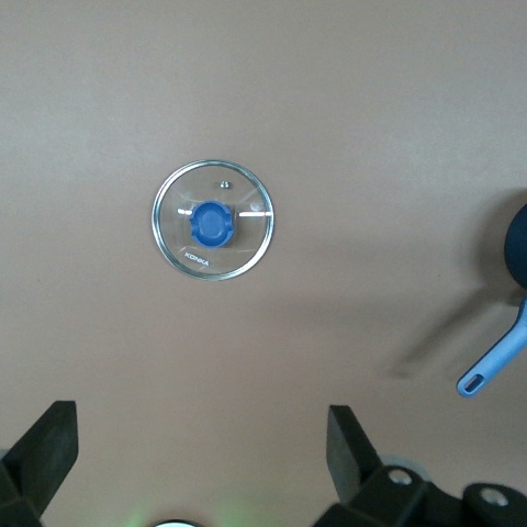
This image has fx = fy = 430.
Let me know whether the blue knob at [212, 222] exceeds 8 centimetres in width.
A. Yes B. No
B
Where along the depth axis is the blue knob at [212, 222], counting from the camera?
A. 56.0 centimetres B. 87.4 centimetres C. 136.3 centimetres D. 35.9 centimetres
A
